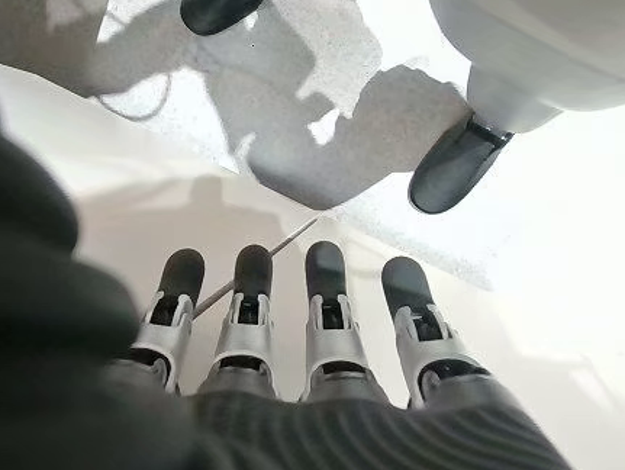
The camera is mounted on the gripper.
- point (366, 158) camera distance: 22.3 inches.
- point (467, 264) camera distance: 22.2 inches.
- point (548, 277) camera distance: 21.8 inches.
- point (180, 118) camera distance: 23.0 inches.
- point (419, 234) camera distance: 22.3 inches.
- point (202, 137) camera distance: 22.9 inches.
